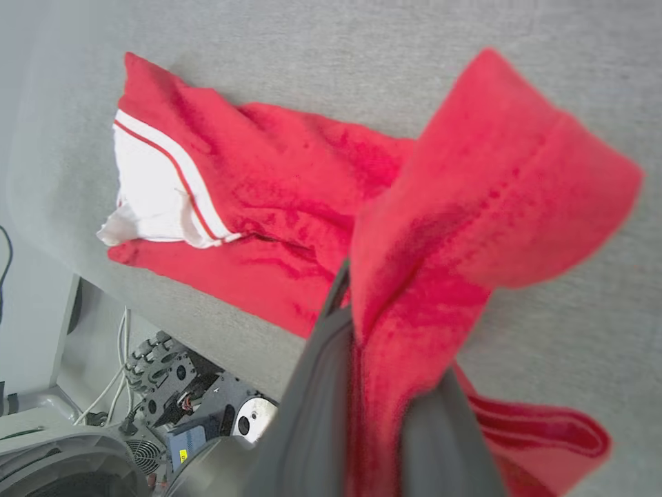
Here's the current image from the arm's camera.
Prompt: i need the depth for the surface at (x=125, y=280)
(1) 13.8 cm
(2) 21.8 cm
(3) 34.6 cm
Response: (3) 34.6 cm

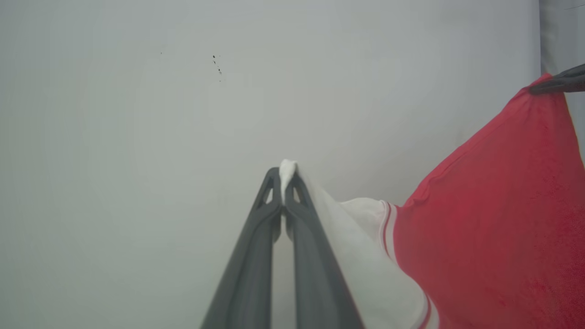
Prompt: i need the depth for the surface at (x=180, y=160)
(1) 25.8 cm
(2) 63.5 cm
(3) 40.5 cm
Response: (3) 40.5 cm

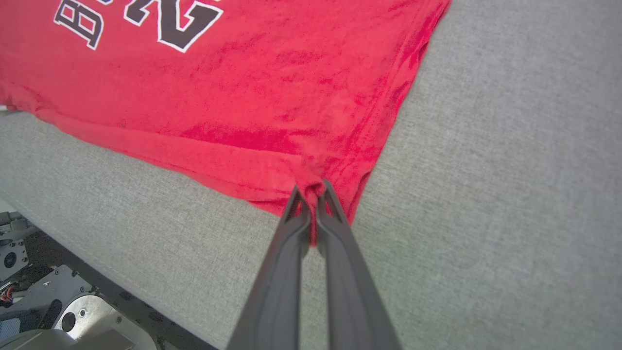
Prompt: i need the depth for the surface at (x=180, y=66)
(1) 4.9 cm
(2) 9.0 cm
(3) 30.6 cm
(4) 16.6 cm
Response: (4) 16.6 cm

